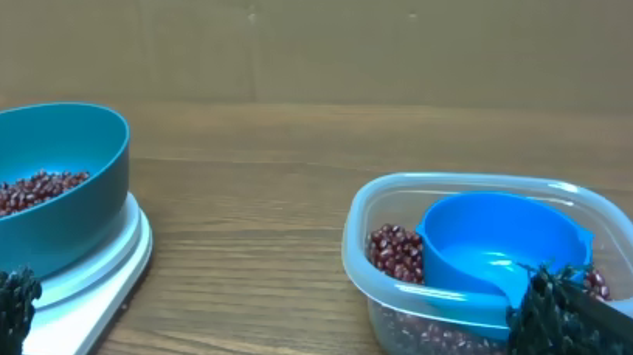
> Up or down, in the image from the gripper's camera, to point the fingers at the scale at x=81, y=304?
Down
> The gripper tips — how far from the blue scoop at x=491, y=233? No need to be exact.
About 26 cm
> lateral delta fingertips to the bowl at x=62, y=135
No need to be exact.
Left: 18 cm
> How much farther forward along the approach axis is the bowl at x=62, y=135 than the fingertips? No need to be exact.
About 30 cm
> Looking at this frame, should the TCP go left to align with the scale? (Y/N)
Y
